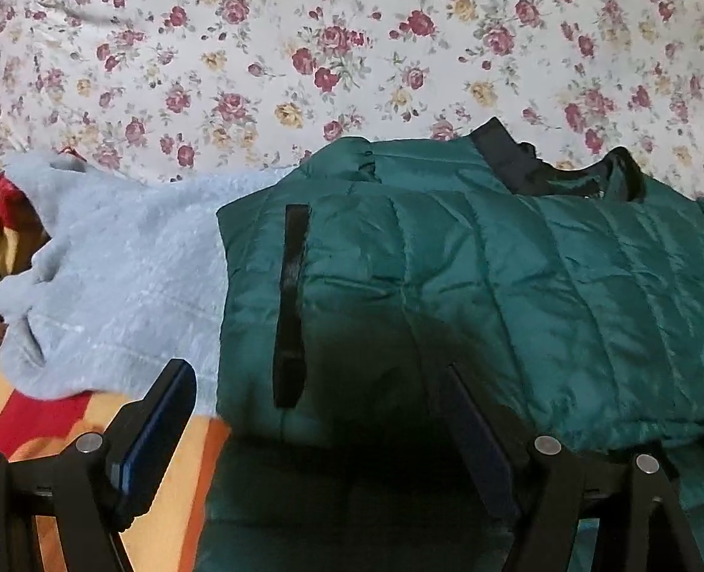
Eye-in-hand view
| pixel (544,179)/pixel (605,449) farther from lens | Pixel (544,179) |
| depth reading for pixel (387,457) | 163 mm |
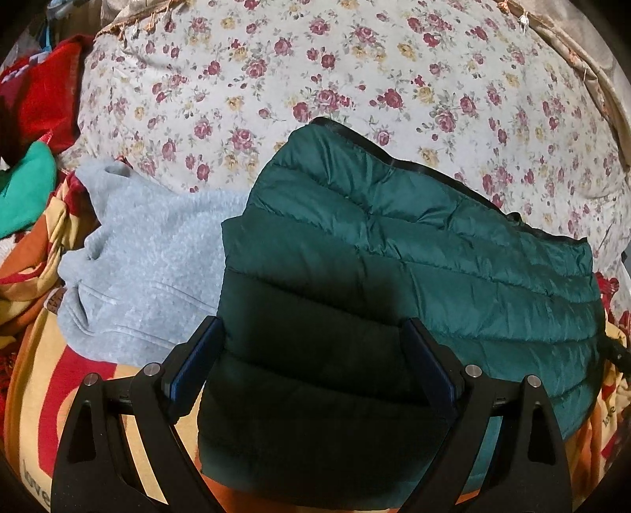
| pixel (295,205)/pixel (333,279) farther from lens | Pixel (295,205) |
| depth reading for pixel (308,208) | 150 mm |
